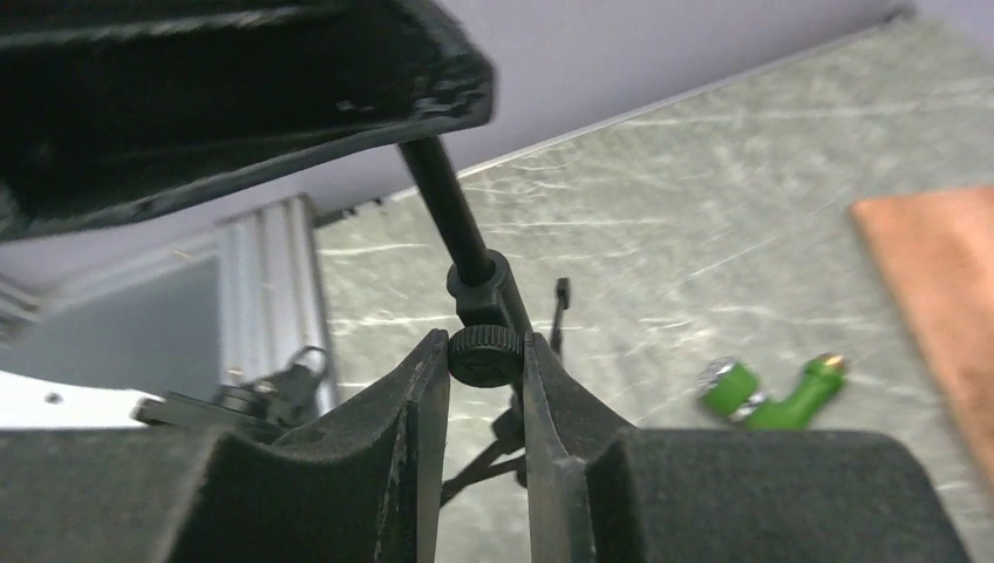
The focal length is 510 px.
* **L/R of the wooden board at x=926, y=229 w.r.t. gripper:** right
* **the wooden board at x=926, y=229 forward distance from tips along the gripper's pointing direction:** 21 cm
